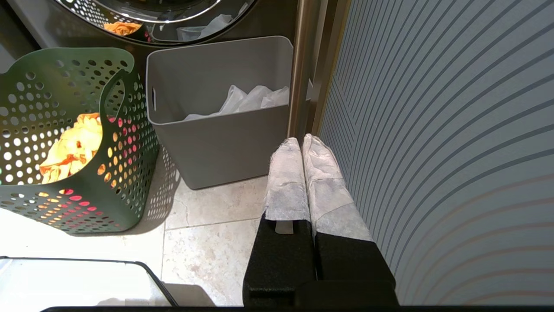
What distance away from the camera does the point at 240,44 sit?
0.741 metres

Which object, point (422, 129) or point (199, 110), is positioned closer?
point (422, 129)

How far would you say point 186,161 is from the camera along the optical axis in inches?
26.79

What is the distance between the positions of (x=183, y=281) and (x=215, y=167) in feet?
0.939

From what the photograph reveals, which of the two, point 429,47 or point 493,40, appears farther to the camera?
point 429,47

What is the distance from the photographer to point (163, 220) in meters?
0.748

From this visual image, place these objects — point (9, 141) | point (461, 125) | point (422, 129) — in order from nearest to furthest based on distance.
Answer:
point (461, 125) < point (422, 129) < point (9, 141)

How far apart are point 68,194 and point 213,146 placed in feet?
0.955

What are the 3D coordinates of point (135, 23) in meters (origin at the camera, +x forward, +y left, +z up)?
(0.656, 0.340, 0.314)

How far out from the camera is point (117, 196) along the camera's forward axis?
23.64 inches

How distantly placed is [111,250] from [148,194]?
16.3 centimetres

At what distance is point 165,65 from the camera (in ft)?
2.372

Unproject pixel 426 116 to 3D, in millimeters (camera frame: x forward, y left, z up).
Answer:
(232, -123, 33)

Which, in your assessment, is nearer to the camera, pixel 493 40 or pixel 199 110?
pixel 493 40

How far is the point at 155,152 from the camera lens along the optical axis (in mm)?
823

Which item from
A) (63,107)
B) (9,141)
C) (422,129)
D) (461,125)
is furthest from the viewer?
(63,107)

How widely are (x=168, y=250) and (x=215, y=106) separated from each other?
1.415 ft

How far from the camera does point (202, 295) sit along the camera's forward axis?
0.643m

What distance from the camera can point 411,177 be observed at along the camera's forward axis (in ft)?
0.850

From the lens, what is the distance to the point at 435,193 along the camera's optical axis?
22.7cm

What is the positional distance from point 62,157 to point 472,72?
2.647 ft

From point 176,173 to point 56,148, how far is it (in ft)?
0.987

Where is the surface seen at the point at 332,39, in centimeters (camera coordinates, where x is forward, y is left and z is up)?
(41.0, -7.9, 17.1)
